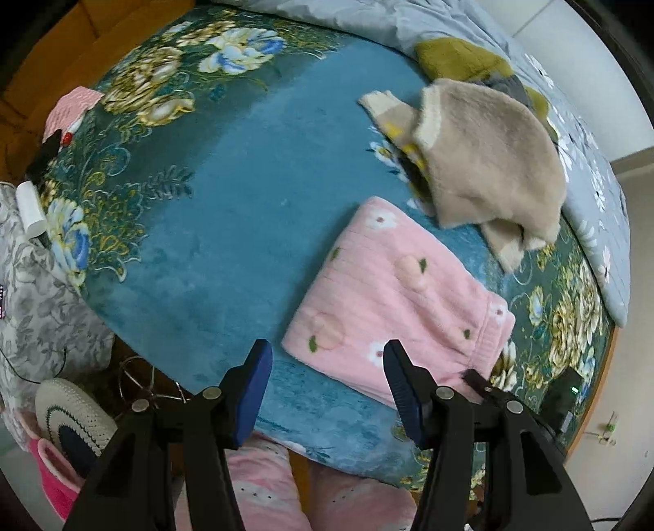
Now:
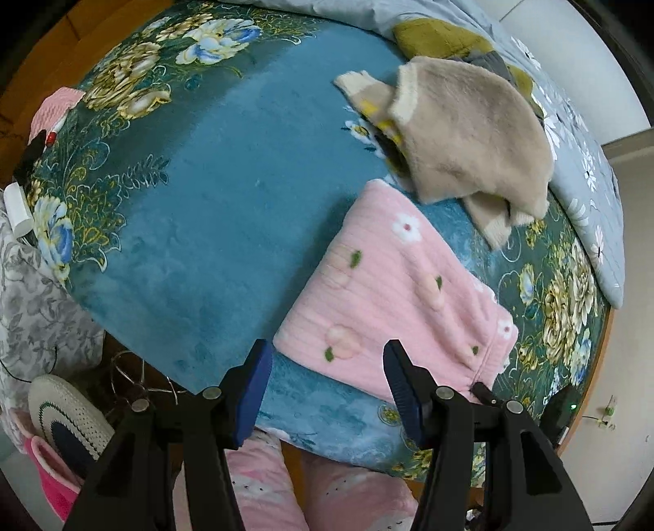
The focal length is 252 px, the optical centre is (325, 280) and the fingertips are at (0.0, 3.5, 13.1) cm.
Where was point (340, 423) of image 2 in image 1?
[356, 438]
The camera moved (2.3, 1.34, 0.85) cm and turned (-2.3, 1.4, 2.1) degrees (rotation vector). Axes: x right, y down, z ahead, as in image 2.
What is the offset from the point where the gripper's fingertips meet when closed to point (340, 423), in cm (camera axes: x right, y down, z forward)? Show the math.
In image 1: (356, 438)
Lens distortion: too large to triangulate
Estimated depth ≈ 32.6 cm
Right of the camera ≈ 2.3 cm
Down from the camera ≈ 20.8 cm
Offset = (right, down, depth) − fingertips = (2.3, 20.8, 32.6) − (0.0, 3.5, 13.1) = (2.3, 17.3, 19.5) cm
Is that point where the fingertips would close? no
